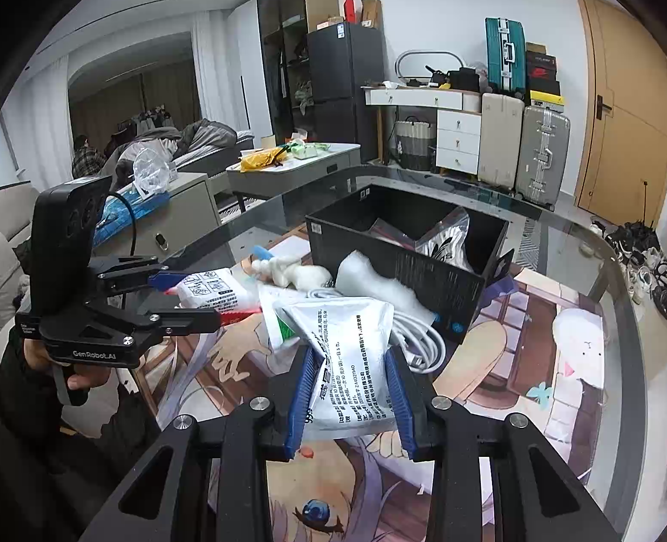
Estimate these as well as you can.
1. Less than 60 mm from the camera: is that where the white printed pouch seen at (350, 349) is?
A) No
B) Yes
A
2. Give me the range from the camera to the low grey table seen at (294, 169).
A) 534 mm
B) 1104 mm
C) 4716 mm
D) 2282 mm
B
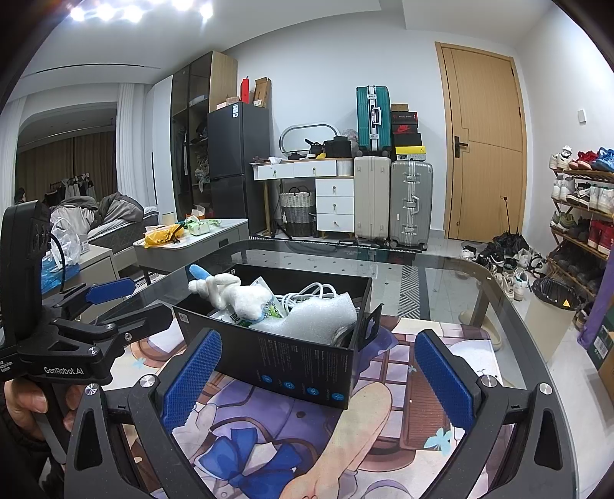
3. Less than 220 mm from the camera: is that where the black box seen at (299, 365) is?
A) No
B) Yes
B
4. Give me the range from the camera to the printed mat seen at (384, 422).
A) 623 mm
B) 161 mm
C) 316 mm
B
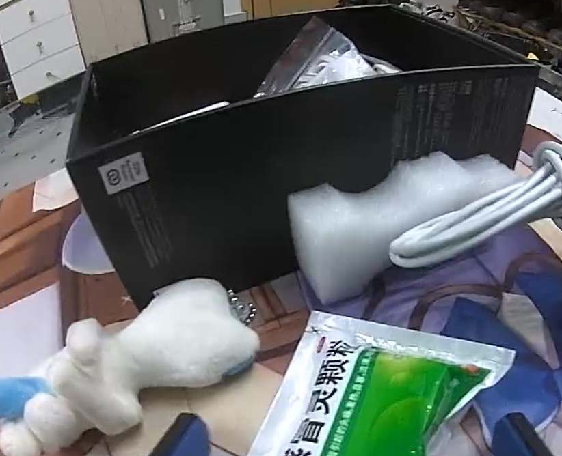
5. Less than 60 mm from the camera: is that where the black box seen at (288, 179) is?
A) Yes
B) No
B
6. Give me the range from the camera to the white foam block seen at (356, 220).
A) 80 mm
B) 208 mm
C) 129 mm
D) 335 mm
C
